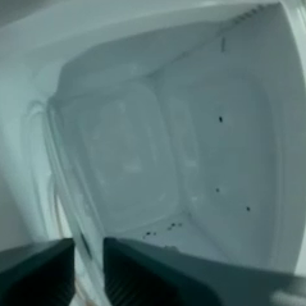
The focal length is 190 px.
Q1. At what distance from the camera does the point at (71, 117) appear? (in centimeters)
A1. Close to 31.6 centimeters.

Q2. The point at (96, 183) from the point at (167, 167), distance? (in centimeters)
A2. About 13.9 centimeters apart.

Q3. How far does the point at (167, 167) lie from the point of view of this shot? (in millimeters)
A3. Close to 385 millimeters.

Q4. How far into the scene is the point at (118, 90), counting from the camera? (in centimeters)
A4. Looks like 33.5 centimeters.

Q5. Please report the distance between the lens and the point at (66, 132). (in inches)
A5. I'd say 12.4 inches.

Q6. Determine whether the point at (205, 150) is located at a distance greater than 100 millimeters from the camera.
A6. yes

